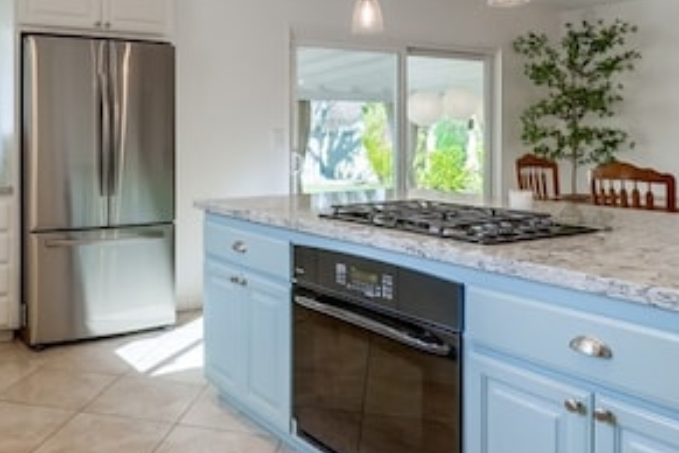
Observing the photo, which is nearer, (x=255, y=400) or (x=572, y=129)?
(x=255, y=400)

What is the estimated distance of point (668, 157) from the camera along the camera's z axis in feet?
19.9

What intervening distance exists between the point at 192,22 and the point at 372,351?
2.81m

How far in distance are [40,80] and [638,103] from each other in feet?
16.3

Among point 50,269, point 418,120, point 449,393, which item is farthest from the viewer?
point 418,120

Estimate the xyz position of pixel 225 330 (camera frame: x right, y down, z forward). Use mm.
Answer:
(-491, 425, 2839)

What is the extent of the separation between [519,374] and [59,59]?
9.06 feet

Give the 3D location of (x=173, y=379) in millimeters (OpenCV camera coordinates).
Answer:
(-804, 721, 3231)

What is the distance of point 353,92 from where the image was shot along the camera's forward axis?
5149 mm

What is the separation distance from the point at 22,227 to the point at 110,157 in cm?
62

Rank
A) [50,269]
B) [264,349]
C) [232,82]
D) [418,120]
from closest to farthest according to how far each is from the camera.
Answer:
[264,349], [50,269], [232,82], [418,120]

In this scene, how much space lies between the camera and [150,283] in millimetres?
3843

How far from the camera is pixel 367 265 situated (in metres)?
2.11

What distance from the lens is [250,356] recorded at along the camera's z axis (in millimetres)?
2696

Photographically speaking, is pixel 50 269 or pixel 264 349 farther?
pixel 50 269

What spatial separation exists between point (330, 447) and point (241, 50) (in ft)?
9.31

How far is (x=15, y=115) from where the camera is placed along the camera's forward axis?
3367mm

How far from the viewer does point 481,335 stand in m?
1.82

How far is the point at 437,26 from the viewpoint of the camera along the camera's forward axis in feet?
18.1

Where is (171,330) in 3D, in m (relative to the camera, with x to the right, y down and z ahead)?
(-1.01, 0.61, 3.98)

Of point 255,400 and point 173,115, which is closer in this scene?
point 255,400

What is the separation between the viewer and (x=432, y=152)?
574 cm

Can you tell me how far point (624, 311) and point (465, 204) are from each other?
4.03 ft
